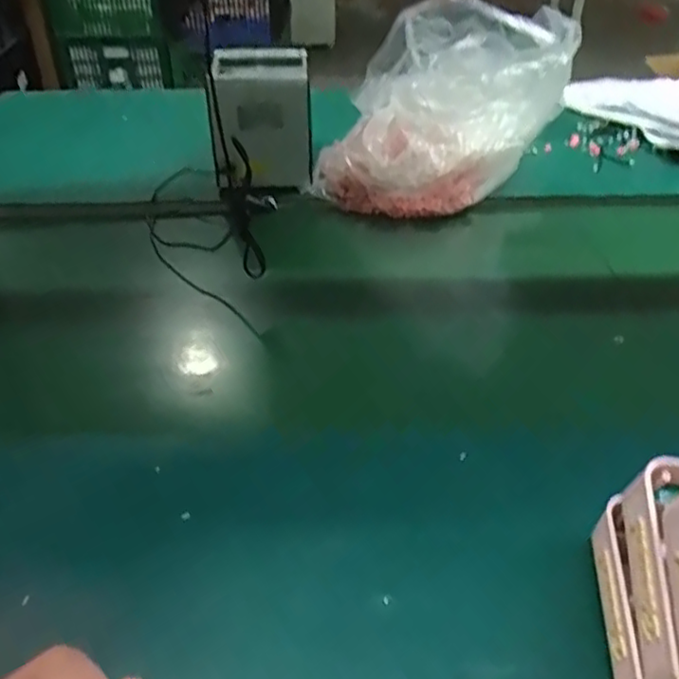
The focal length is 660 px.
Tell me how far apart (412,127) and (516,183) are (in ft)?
0.633

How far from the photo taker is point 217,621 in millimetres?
434

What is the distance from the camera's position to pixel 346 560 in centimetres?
45.7

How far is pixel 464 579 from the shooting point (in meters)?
0.452

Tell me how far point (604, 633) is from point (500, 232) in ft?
1.746

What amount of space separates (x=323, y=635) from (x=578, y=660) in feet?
0.521

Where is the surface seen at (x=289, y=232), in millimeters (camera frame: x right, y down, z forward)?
(-62, -132, 819)

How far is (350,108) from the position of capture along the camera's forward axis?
1.165 metres

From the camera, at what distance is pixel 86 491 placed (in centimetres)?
53.4

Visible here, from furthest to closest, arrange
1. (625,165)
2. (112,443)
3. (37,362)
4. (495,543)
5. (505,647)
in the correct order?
1. (625,165)
2. (37,362)
3. (112,443)
4. (495,543)
5. (505,647)

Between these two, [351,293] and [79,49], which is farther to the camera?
[79,49]

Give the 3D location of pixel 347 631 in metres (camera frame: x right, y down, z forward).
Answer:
(0.005, 0.189, 0.429)

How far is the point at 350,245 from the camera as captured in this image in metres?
0.820

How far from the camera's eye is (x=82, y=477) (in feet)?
1.726

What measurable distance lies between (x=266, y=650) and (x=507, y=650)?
0.153 m

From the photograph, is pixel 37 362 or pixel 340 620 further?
pixel 37 362

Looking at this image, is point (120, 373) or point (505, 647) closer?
point (505, 647)

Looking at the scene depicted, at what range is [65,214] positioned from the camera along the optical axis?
834 millimetres

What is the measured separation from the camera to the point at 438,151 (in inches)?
30.99

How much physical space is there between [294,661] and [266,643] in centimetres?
2.1

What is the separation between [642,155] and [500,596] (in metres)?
0.727

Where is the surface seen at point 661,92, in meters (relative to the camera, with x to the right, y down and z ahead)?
(0.525, -0.403, 1.079)

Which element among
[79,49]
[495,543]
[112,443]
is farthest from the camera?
[79,49]
